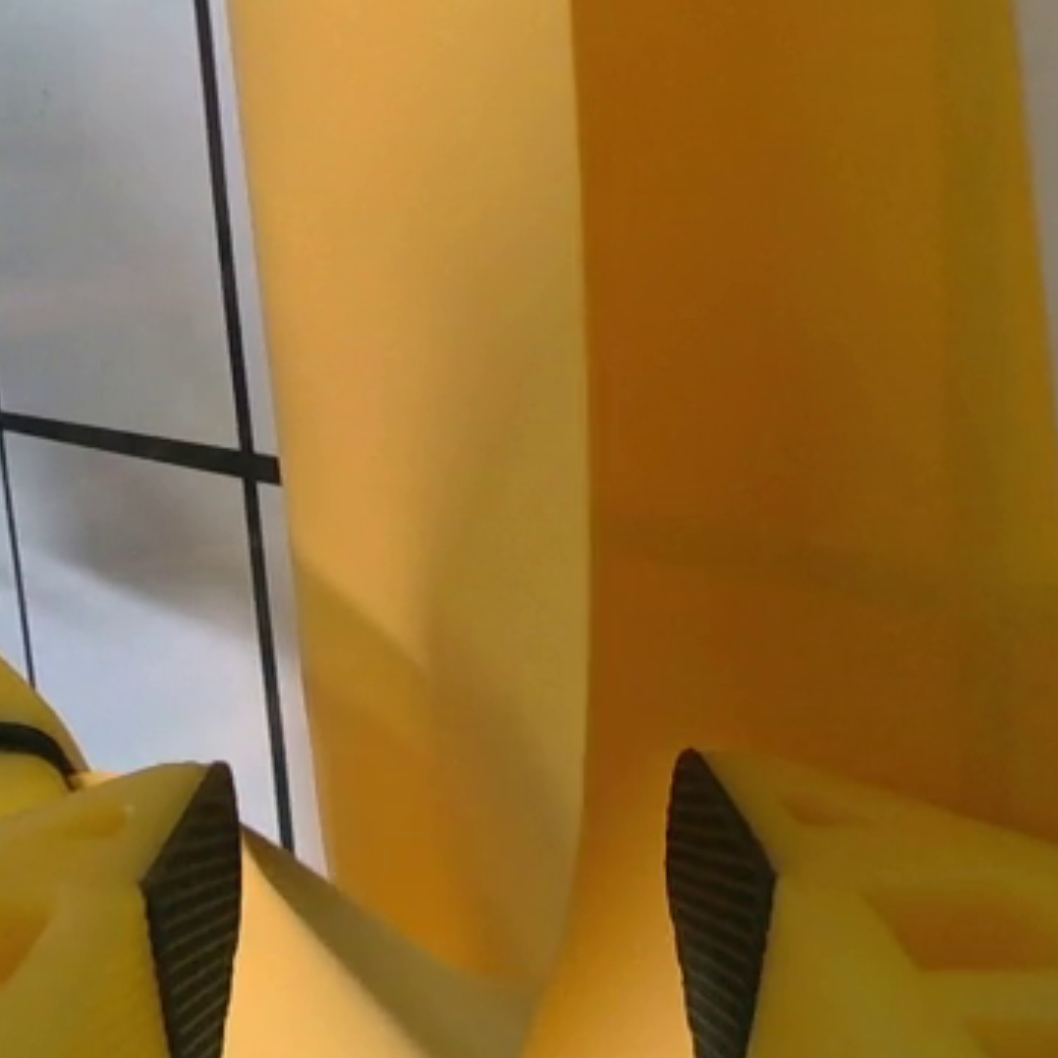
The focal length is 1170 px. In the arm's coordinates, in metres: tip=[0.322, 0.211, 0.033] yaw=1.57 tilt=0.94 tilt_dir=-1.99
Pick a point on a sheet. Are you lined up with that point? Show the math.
Sheet: pixel (667, 260)
Spot straight below the gripper: (628, 747)
Gap right in the image ~ 0.006 m
Gap up in the image ~ 0.044 m
Image right, in the arm's axes = (cos(yaw), sin(yaw)) = (cos(1.57), sin(1.57)) = (0.001, 1.000)
Image up, in the arm's axes = (-sin(yaw), cos(yaw)) = (-1.000, 0.001)
Move = gap right * image right + gap up * image up = 0.006 * (0.001, 1.000) + 0.044 * (-1.000, 0.001) = (-0.044, 0.006) m
Goal = tip + move = (0.322, 0.211) + (-0.044, 0.006) = (0.278, 0.217) m
Distance to move = sqrt((-0.044)**2 + 0.006**2) = 0.044 m
Lined up (within 0.02 m)? 0.044 >= 0.02, so no
